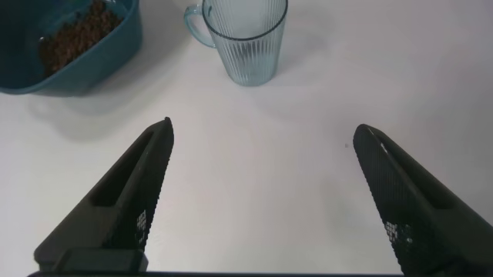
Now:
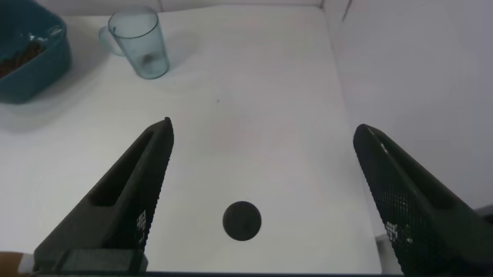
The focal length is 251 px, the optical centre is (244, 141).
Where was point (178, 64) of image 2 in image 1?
[290, 64]
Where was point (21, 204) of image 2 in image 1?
hidden
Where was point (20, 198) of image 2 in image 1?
hidden
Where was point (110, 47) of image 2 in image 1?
[195, 20]
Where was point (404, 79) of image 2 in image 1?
out of view
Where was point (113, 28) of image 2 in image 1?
[209, 8]
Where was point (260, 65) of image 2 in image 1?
[424, 89]
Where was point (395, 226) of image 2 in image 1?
on the gripper
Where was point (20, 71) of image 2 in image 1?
[75, 67]
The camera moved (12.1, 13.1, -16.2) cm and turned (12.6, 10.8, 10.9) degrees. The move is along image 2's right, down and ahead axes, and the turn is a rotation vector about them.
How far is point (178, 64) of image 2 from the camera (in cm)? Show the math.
In image 1: (290, 64)
Lens distortion: small
Without the rotation = (290, 64) rotated by (-12.6, -10.8, -10.9) degrees = (232, 119)
Disparity in y = 119 - 64 = 55 px
Pixels from centre = 119 - 141 = -22 px
Depth = (focal length · move down - pixels from centre · move ahead) / disparity = (251 · 13.1 - (-22) · (-16.2)) / 55 = (3288.1 - 356.4) / 55 = 2931.7 / 55 = 53.3 cm
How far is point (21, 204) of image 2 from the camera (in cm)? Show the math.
In image 1: hidden, so can't triangulate
Depth ≈ 38.7 cm
